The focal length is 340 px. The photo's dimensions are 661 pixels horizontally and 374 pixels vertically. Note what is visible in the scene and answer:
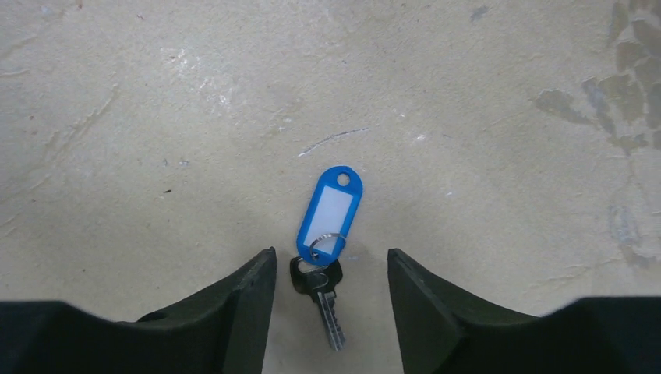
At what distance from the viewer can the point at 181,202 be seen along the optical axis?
15.6cm

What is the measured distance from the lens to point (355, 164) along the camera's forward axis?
165 mm

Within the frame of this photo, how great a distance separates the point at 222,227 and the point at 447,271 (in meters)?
0.114

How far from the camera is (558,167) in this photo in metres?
0.179

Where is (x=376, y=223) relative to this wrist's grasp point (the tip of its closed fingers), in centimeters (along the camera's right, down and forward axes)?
(2.1, -1.1, 2.0)

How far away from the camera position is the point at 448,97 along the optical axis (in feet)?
0.554

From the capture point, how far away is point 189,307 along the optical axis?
81 mm

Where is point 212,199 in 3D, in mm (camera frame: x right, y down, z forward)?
(-58, 3, 157)

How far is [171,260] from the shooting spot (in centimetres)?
15.7

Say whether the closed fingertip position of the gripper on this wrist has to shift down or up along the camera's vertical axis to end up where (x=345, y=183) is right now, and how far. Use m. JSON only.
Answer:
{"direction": "up", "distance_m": 0.030}

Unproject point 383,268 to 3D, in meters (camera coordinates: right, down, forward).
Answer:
(0.024, 0.038, 0.170)

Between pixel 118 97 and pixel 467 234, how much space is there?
17.8 centimetres

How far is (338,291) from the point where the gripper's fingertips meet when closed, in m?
0.030

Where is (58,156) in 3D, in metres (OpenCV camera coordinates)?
(-0.123, -0.016, 0.148)

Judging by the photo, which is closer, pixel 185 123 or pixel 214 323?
pixel 214 323

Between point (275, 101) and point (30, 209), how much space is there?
0.388 ft

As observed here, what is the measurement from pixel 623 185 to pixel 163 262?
9.58 inches

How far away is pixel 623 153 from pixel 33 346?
243 mm

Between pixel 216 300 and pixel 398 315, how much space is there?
6.8cm

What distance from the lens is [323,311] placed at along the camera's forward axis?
16.5cm

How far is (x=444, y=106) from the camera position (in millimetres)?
169

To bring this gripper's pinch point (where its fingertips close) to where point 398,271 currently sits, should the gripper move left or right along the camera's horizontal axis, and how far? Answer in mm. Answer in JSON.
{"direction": "right", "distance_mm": 25}

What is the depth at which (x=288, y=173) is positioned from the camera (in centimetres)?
16.1

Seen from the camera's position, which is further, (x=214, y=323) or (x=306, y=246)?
(x=306, y=246)
